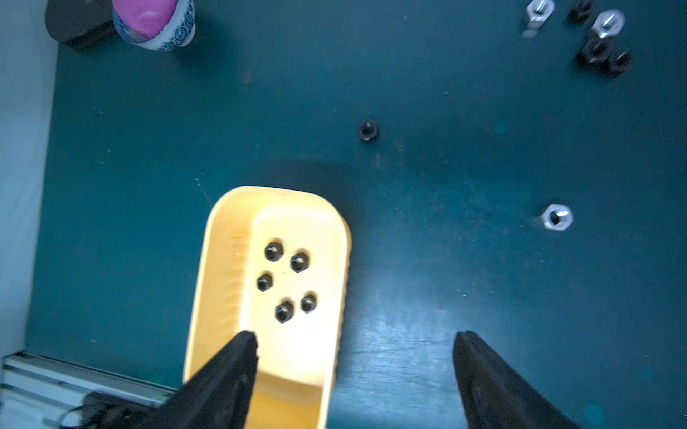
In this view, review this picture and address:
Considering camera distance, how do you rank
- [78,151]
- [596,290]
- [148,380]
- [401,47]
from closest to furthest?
[596,290] < [401,47] < [148,380] < [78,151]

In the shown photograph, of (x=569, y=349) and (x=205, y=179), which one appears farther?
(x=205, y=179)

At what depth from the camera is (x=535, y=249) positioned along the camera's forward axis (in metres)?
0.26

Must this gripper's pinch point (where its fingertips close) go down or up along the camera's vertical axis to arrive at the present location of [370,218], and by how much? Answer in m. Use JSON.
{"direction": "up", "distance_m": 0.043}

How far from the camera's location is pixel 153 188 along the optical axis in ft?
1.23

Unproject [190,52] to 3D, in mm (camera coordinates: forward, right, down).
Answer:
(383, -248, -237)

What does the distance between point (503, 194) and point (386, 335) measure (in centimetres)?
19.8

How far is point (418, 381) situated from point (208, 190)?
1.180 ft

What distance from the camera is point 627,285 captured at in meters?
0.23

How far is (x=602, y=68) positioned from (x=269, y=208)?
0.41 m

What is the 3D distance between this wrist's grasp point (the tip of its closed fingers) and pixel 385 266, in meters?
0.20

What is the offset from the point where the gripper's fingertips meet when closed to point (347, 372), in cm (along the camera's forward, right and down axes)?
(19.0, 0.1, 12.8)

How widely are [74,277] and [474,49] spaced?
672 millimetres

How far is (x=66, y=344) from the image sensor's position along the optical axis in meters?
0.39

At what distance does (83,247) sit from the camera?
395 millimetres

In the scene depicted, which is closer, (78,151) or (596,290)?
(596,290)

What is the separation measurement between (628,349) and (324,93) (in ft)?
1.36

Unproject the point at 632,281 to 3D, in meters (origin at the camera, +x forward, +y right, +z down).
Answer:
(0.234, 0.279, 0.064)

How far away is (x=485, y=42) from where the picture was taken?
11.24 inches

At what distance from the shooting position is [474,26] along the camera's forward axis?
0.950 ft

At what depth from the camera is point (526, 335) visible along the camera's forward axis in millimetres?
249

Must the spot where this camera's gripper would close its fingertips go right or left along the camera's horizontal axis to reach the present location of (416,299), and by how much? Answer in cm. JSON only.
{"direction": "right", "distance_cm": 8.0}

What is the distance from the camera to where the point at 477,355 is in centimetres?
8.0

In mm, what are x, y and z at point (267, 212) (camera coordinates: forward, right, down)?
(324, -106, 2)

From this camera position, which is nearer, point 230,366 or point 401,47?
point 230,366

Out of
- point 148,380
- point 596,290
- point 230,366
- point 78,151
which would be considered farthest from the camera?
point 78,151

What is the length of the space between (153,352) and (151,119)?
0.33m
